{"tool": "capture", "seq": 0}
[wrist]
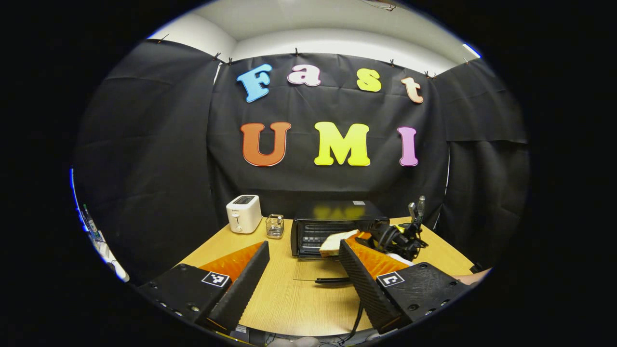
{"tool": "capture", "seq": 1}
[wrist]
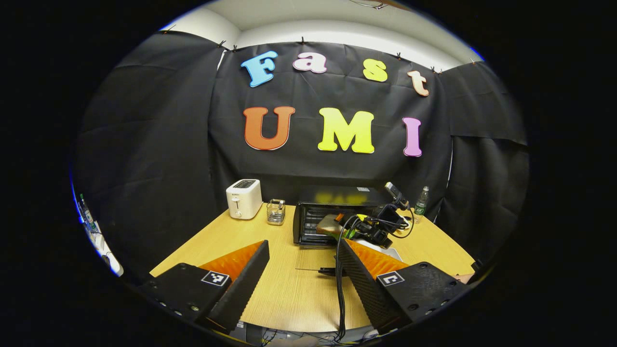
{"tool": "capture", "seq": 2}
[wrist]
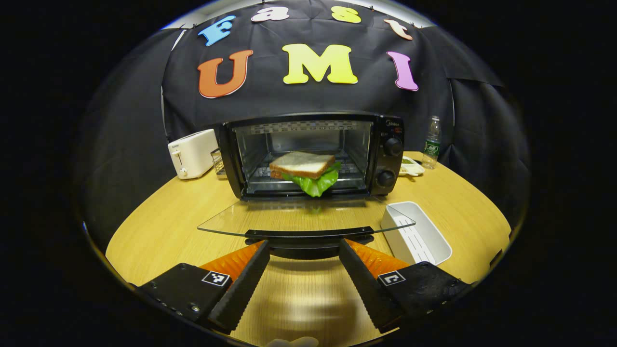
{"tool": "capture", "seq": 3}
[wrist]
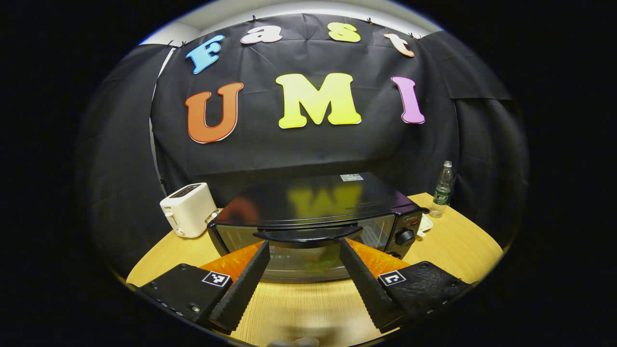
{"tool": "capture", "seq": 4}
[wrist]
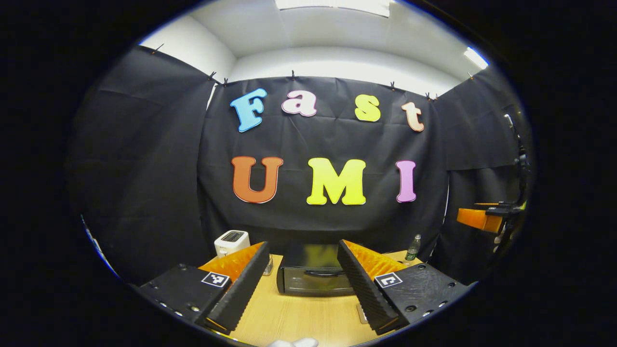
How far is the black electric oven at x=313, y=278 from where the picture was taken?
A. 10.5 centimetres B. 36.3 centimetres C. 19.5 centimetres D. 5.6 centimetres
B
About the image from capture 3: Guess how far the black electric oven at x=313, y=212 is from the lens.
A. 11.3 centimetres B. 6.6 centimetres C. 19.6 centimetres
C
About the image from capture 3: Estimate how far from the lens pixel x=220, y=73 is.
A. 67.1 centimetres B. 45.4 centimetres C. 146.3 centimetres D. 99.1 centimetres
B
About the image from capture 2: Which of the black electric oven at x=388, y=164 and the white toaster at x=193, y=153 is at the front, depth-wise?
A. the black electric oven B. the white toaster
A
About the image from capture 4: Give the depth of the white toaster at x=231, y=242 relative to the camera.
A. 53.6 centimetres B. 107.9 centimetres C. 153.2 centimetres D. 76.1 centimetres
A
